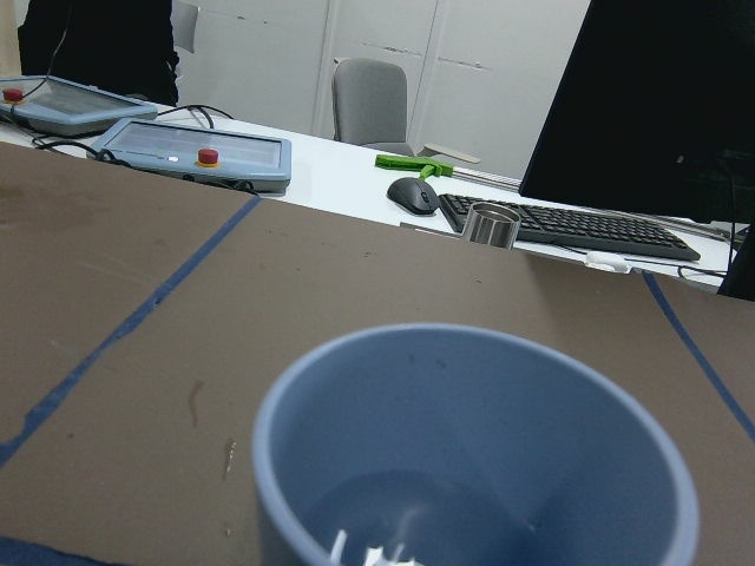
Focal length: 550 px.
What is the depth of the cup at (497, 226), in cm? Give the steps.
True size ≈ 5.5 cm
Edge pixels: (467, 217), (517, 232)
Size in the image = √((517 - 467)² + (232 - 217)²) = 52 px
Depth = focal length × true size / size in the image = 550 × 5.5 / 52 = 58.2 cm
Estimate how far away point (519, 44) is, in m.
2.20
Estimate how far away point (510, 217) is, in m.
0.60
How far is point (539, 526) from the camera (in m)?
0.20
